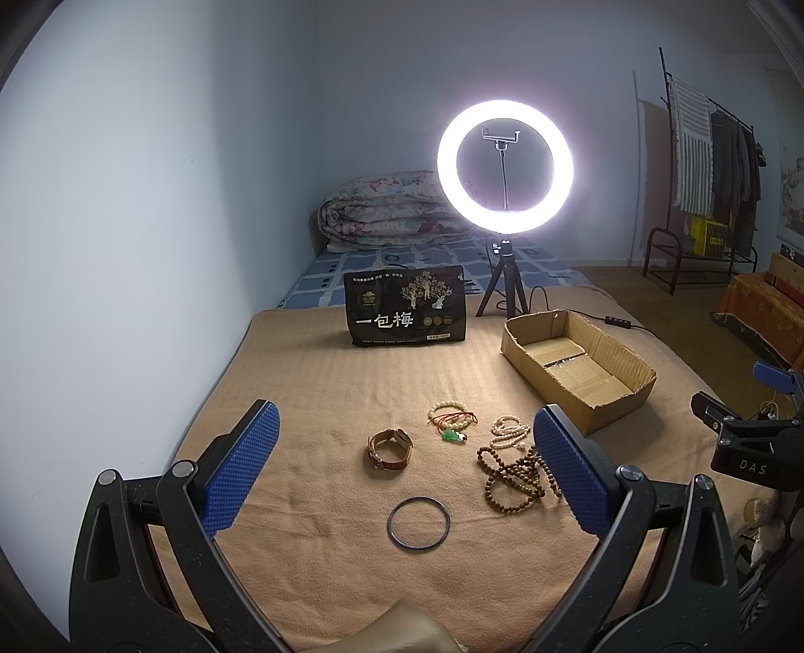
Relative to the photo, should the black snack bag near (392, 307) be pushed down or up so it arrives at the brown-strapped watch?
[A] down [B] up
[A]
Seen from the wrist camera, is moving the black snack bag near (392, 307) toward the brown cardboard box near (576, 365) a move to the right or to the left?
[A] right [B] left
[A]
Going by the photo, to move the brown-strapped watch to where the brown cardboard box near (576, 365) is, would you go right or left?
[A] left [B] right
[B]
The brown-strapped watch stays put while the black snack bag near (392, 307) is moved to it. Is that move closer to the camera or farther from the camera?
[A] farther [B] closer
[B]
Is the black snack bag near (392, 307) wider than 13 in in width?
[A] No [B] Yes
[A]
